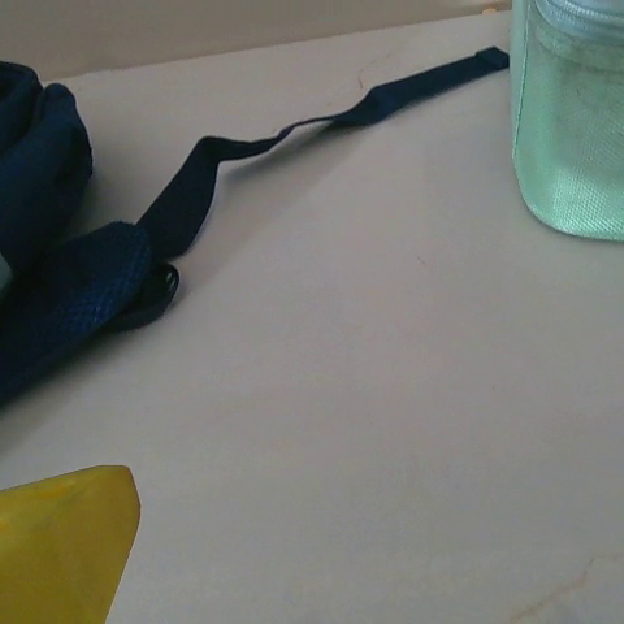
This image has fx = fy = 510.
The forward offset of the bag near [43, 298] from the gripper's fingertips along the gripper's axis is 11.5 cm.
I need to move sideways to line up with the bag near [43, 298], and the move is 14.0 cm left.
